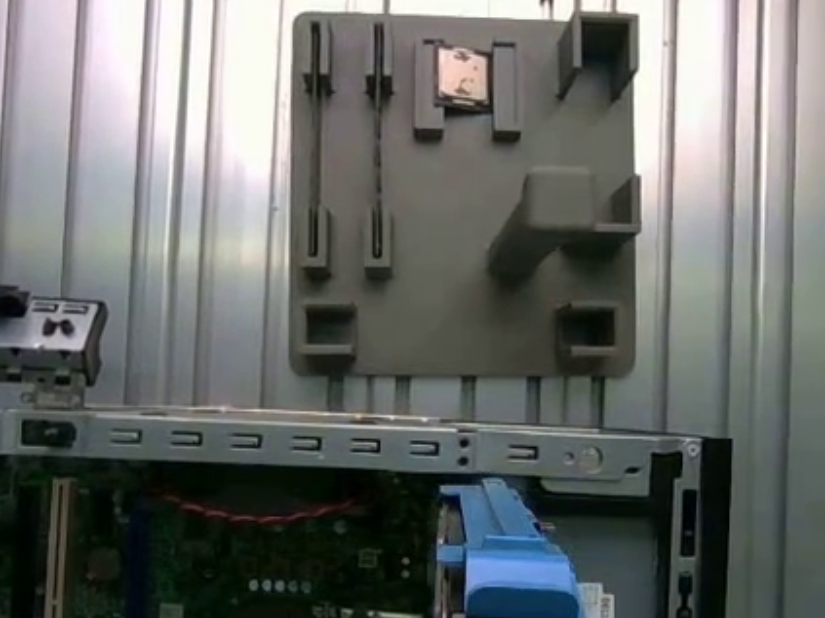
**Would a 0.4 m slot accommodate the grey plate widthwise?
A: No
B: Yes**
B

